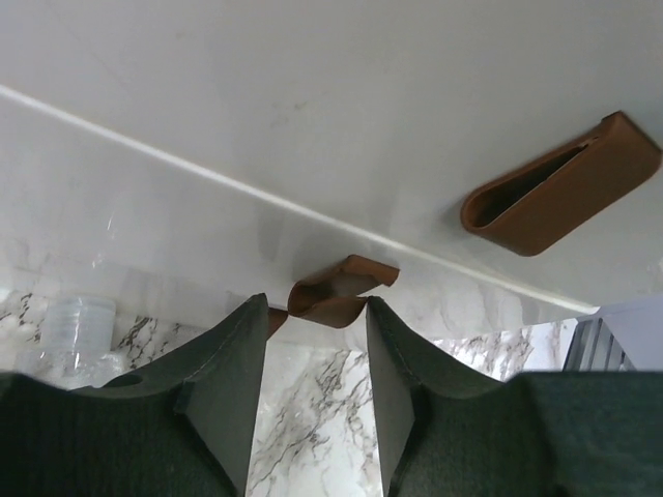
Q: The spot at pixel (x=427, y=429) or the spot at pixel (x=281, y=241), farther from camera?
A: spot at pixel (x=281, y=241)
Q: The spot at pixel (x=516, y=81) or the spot at pixel (x=53, y=318), farther from camera?
A: spot at pixel (x=53, y=318)
Q: The spot at pixel (x=255, y=218) or the spot at pixel (x=517, y=149), farther from camera?
A: spot at pixel (x=255, y=218)
Q: At what distance from the camera does the spot at pixel (x=175, y=332) appear, in millimeters?
A: 223
